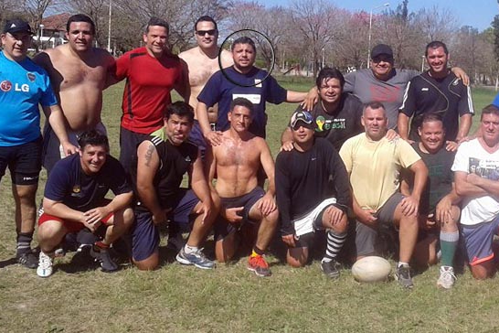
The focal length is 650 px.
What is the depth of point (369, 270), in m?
5.902
